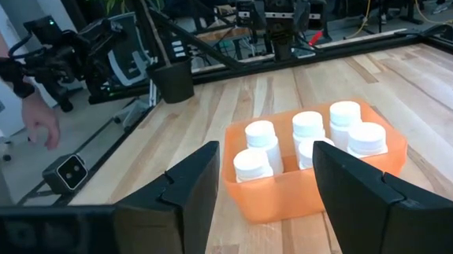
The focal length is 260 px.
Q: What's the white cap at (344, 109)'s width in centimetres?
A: 3.1 centimetres
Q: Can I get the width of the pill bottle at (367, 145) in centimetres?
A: 3.5 centimetres
